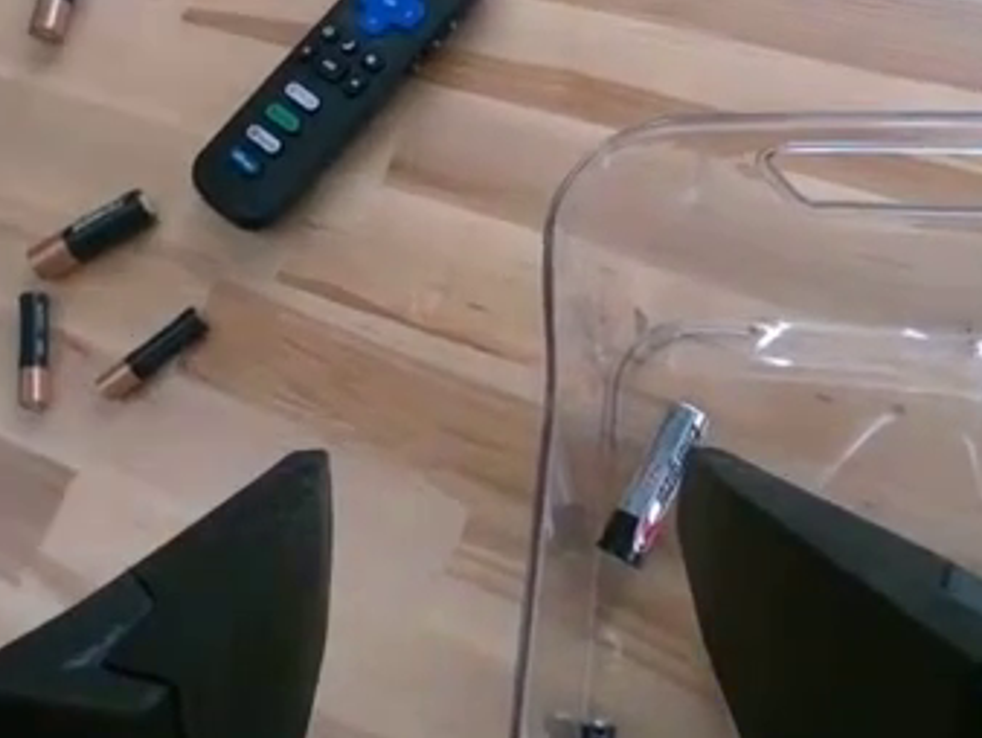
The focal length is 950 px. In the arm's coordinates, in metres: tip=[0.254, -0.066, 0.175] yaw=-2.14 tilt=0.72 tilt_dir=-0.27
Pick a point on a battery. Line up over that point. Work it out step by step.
Battery: pixel (634, 527)
Going straight down, the gripper lands at: (622, 586)
Error right in the image ≈ 0.005 m
Error up in the image ≈ 0.016 m
Image right, in the arm's axes = (cos(yaw), sin(yaw)) = (cos(-2.14), sin(-2.14)) = (-0.539, -0.842)
Image up, in the arm's axes = (-sin(yaw), cos(yaw)) = (0.842, -0.539)
Move = error right × image right + error up × image up = 0.005 × (-0.539, -0.842) + 0.016 × (0.842, -0.539) = (0.011, -0.013) m
New position = tip + move = (0.254, -0.066) + (0.011, -0.013) = (0.265, -0.079) m
Length of the move = √(0.011² + (-0.013)²) = 0.017 m
Lined up already (within 0.02 m)? 0.017 < 0.02, so yes
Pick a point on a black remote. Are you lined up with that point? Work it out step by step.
Black remote: pixel (396, 15)
Going straight down, the gripper lands at: (622, 586)
Error right in the image ≈ -0.067 m
Error up in the image ≈ 0.198 m
Image right, in the arm's axes = (cos(yaw), sin(yaw)) = (cos(-2.14), sin(-2.14)) = (-0.539, -0.842)
Image up, in the arm's axes = (-sin(yaw), cos(yaw)) = (0.842, -0.539)
Move = error right × image right + error up × image up = -0.067 × (-0.539, -0.842) + 0.198 × (0.842, -0.539) = (0.203, -0.050) m
New position = tip + move = (0.254, -0.066) + (0.203, -0.050) = (0.457, -0.116) m
Length of the move = √(0.203² + (-0.050)²) = 0.209 m
Lined up (within 0.02 m)? 0.209 ≥ 0.02, so no
